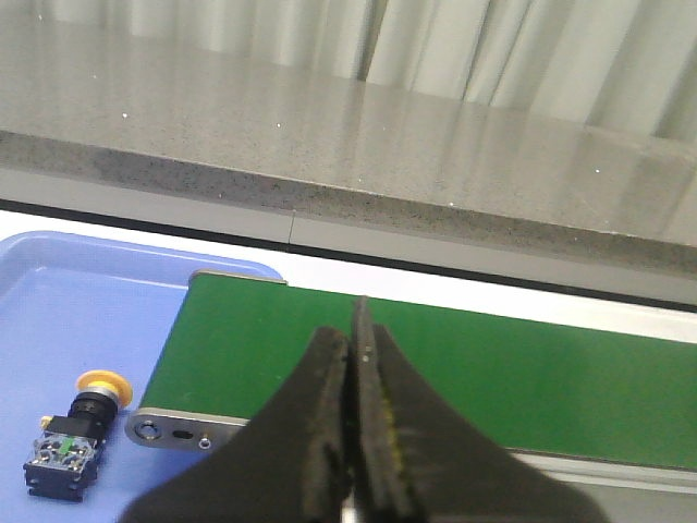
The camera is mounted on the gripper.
* **the green belt seen at x=480, y=369 distance from lens (inches):** 15.7
* **depth to the button seen at x=73, y=427 (inches):** 13.2
* **Up/down to aim the fingers at the button seen at x=73, y=427 (camera frame):** down
